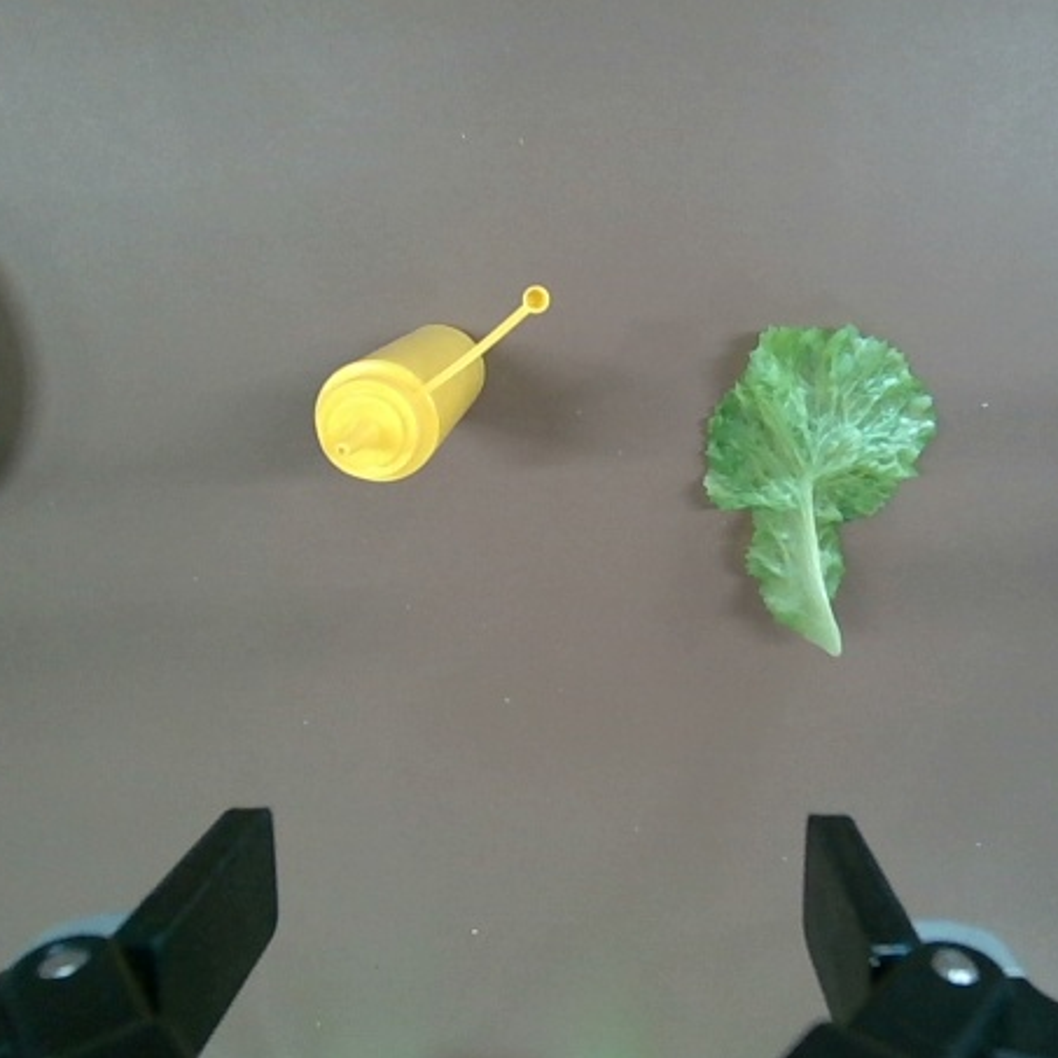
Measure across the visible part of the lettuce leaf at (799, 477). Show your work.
Physical size ≈ 13.9 cm
Edge pixels: (756, 579), (860, 334)
Size in pixels = √((860 - 756)² + (579 - 334)²) = 266 px
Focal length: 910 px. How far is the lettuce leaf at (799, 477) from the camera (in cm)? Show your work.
Distance from the camera = focal length · physical size / size in pixels = 910 · 13.9 / 266 = 47.6 cm
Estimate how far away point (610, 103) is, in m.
0.437
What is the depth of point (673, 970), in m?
0.597
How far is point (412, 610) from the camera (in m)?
0.517
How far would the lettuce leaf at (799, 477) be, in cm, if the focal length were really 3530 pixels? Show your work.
Distance from the camera = focal length · physical size / size in pixels = 3530 · 13.9 / 266 = 184.5 cm
